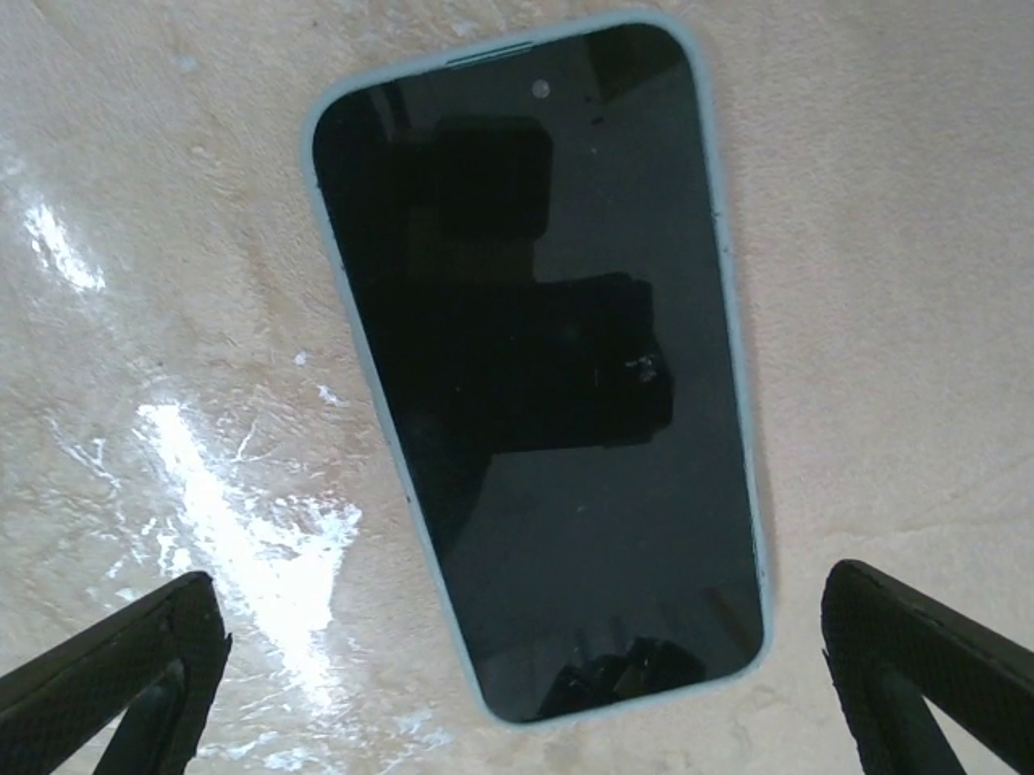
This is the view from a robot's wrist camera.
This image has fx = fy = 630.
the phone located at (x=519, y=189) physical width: 3.1in
